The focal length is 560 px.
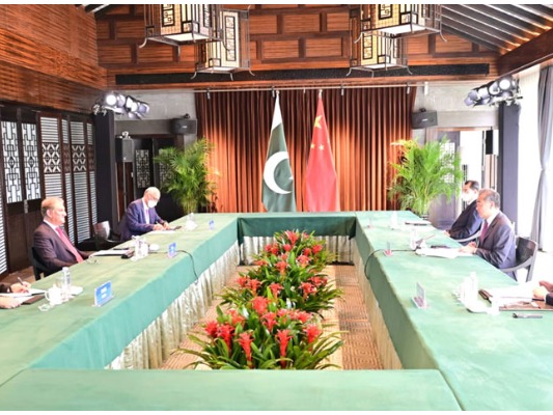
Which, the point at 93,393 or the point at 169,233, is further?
the point at 169,233

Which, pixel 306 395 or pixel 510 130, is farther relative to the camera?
pixel 510 130

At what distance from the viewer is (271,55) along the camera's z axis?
8.88 meters

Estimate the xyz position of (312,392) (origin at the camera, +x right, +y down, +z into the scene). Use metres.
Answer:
(0.11, 0.56, 1.69)

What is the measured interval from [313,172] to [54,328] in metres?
6.37

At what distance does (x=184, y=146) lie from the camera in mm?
9825

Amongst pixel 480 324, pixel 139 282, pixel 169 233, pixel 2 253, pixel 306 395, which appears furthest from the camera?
pixel 2 253

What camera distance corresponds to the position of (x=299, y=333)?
8.35 feet

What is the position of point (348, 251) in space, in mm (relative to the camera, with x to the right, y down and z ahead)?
(859, 528, 6685)

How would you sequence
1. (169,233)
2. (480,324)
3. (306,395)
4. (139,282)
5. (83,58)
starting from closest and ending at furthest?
(306,395) < (480,324) < (139,282) < (169,233) < (83,58)

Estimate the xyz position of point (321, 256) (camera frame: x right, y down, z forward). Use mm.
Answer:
(388, 428, 4851)

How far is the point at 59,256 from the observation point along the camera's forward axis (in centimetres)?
433

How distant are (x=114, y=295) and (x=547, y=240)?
6.36m

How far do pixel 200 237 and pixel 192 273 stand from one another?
34.1 inches

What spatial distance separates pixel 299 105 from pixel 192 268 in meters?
5.87

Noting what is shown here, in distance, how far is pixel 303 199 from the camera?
9.83m

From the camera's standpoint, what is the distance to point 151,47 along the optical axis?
29.5 ft

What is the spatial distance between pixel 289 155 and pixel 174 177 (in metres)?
2.02

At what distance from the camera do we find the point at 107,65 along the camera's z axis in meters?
9.04

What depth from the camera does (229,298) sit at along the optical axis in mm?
3488

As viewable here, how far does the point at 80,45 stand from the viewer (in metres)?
8.31

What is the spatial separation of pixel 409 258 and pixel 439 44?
5.83m

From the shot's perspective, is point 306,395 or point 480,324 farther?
point 480,324
